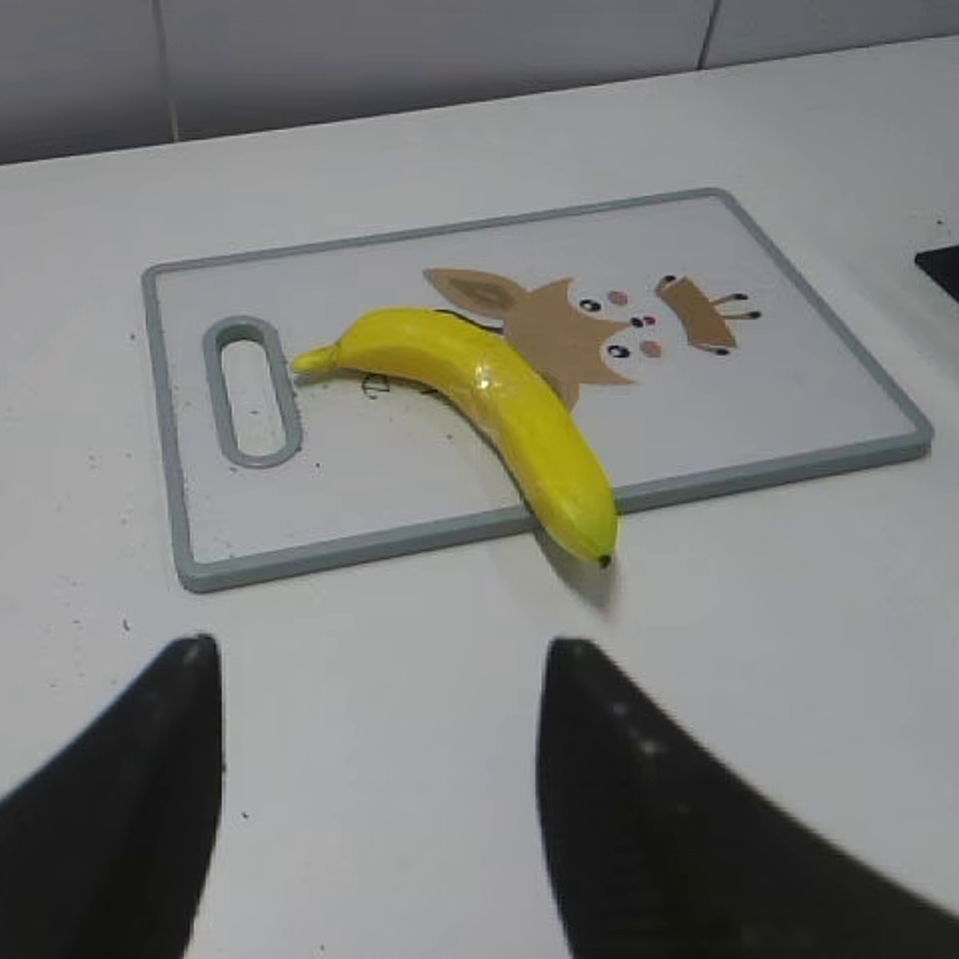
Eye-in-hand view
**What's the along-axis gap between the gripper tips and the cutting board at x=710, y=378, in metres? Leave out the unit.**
0.391

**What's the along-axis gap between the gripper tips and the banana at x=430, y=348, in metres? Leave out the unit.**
0.369

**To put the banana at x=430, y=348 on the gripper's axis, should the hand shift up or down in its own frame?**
down

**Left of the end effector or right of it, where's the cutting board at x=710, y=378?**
right

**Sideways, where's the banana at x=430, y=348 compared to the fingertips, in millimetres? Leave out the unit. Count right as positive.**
+31

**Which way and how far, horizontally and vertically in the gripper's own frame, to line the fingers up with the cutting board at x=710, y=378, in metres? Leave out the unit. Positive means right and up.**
+0.177, -0.076

